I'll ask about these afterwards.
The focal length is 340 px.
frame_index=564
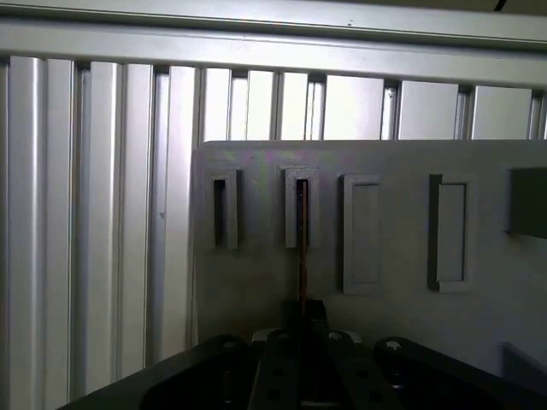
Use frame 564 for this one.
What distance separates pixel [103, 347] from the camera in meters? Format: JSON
{"estimate_m": 0.179}

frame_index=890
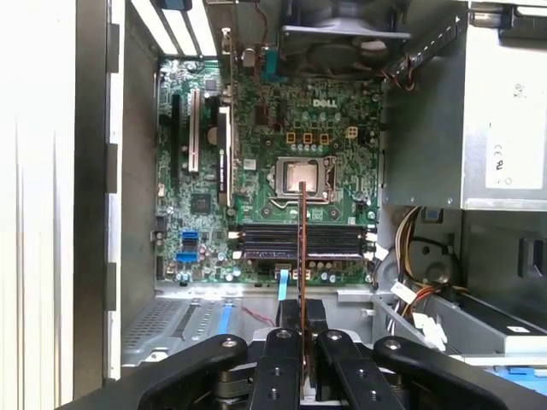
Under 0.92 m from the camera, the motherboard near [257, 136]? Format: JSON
{"estimate": true}

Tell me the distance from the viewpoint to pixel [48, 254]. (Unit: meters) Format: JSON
{"estimate_m": 0.377}

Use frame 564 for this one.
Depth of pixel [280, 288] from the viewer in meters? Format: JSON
{"estimate_m": 0.169}

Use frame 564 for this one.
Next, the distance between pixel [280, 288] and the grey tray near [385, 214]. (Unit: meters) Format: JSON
{"estimate_m": 0.064}

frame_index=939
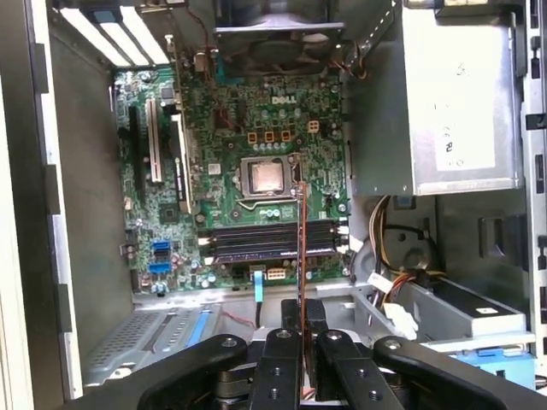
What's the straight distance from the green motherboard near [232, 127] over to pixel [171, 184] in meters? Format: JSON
{"estimate_m": 0.090}

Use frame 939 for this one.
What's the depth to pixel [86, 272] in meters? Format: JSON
{"estimate_m": 0.285}

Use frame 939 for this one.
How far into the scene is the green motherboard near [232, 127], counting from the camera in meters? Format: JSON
{"estimate_m": 0.370}

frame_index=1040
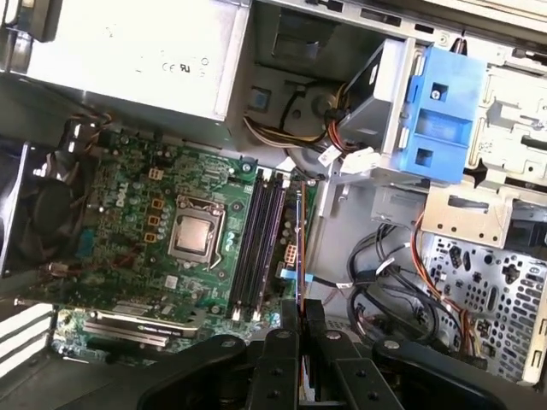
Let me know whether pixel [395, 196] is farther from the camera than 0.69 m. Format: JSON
{"estimate": false}

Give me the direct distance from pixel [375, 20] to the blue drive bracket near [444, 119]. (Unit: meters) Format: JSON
{"estimate_m": 0.078}

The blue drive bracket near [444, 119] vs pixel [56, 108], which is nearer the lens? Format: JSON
{"estimate": "blue drive bracket near [444, 119]"}

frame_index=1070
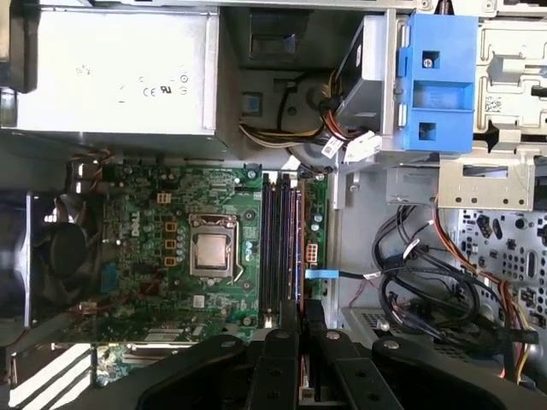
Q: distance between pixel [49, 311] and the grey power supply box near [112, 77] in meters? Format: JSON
{"estimate_m": 0.172}

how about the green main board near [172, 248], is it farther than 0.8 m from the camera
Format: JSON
{"estimate": false}

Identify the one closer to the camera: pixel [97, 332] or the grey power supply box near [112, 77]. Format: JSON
{"estimate": "grey power supply box near [112, 77]"}

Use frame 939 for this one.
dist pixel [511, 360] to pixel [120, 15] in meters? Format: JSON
{"estimate_m": 0.368}

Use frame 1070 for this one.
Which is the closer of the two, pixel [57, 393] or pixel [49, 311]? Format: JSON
{"estimate": "pixel [49, 311]"}

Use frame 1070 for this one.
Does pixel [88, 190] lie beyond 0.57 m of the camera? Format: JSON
{"estimate": false}

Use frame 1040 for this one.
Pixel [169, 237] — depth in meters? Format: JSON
{"estimate_m": 0.364}

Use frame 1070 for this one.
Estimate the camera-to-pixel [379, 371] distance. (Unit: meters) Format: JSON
{"estimate_m": 0.104}

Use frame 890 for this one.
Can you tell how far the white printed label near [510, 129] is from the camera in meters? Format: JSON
{"estimate_m": 0.241}

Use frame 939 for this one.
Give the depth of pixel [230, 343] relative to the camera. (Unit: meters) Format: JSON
{"estimate_m": 0.108}

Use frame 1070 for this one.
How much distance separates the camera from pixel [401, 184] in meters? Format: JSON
{"estimate_m": 0.315}

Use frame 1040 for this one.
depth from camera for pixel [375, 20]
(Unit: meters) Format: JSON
{"estimate_m": 0.215}

